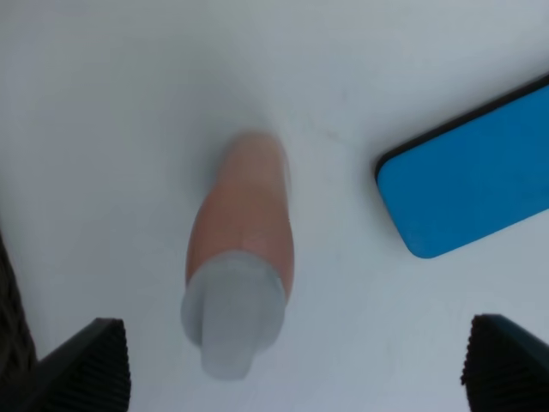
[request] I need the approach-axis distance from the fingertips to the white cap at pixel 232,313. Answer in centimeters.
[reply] 1 cm
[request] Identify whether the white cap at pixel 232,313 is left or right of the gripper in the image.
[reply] Left
